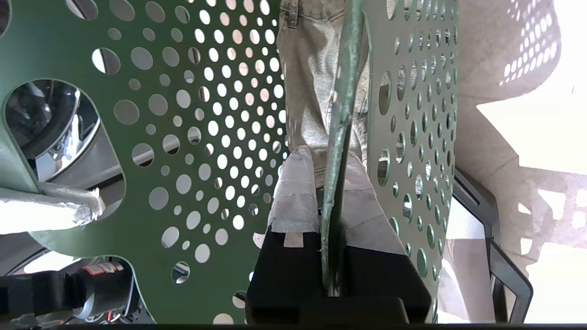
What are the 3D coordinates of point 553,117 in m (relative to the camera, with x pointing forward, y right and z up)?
(0.523, 0.459, 0.085)

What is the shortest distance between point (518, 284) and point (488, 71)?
1.213ft

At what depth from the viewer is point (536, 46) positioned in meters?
0.494

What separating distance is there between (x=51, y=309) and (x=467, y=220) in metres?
0.698

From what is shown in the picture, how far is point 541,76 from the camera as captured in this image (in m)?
0.509

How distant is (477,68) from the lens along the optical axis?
554mm

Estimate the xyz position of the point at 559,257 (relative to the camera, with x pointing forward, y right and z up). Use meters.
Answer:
(0.618, 0.555, -0.195)

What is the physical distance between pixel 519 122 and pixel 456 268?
30.3cm

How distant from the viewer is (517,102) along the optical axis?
545 mm

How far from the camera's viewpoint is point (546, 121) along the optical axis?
53.3 centimetres

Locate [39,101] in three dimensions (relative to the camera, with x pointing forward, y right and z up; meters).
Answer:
(0.678, -0.589, 0.148)

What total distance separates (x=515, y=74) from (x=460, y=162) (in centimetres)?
19.8

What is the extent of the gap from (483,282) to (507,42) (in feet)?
1.342

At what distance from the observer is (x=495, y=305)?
489 mm

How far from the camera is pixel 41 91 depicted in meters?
0.676

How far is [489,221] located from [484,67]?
295 millimetres

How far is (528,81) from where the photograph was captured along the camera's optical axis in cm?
52.2

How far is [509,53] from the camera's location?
518mm
